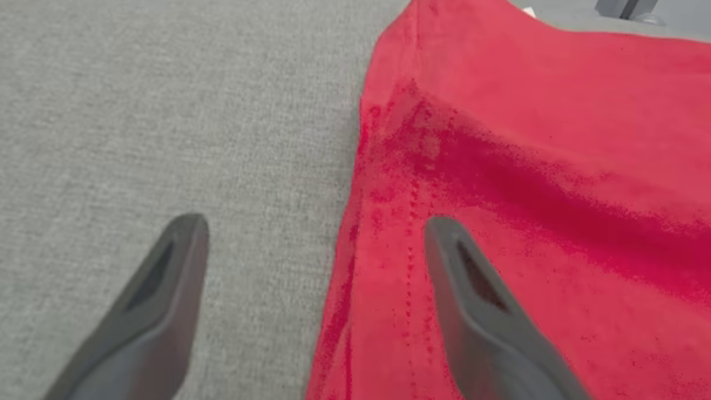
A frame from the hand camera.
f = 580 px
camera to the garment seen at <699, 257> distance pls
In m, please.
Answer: Its depth is about 0.149 metres.
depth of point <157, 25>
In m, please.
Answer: Around 0.224 metres.
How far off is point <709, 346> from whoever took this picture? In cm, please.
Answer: Roughly 13.3 centimetres.
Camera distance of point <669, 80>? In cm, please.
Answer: 23.4 centimetres.
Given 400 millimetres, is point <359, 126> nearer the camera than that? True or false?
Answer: true
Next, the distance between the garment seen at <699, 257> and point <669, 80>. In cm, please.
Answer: ~11.2 centimetres
